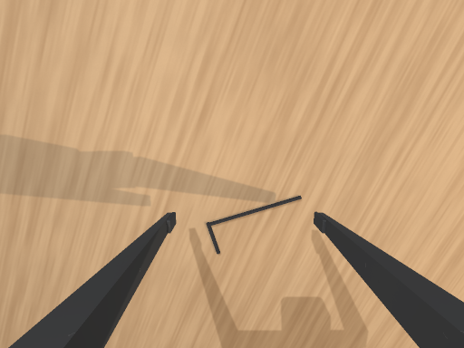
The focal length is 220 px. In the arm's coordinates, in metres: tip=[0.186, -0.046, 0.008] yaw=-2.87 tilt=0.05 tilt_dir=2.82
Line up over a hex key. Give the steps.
Hex key: pixel (242, 215)
Spot straight below the gripper: (241, 203)
Gap right in the image: about 0.000 m
Gap up in the image: about -0.008 m
Image right, in the arm's axes = (cos(yaw), sin(yaw)) = (cos(-2.87), sin(-2.87)) = (-0.963, -0.268)
Image up, in the arm's axes = (-sin(yaw), cos(yaw)) = (0.268, -0.963)
Move = gap right * image right + gap up * image up = 0.000 * (-0.963, -0.268) + (-0.008) * (0.268, -0.963) = (-0.002, 0.008) m
New position = tip + move = (0.186, -0.046) + (-0.002, 0.008) = (0.184, -0.038) m
Length of the move = sqrt((-0.002)^2 + 0.008^2) = 0.008 m
Lined up to begin with (within 0.02 m)? 0.008 < 0.02, so yes
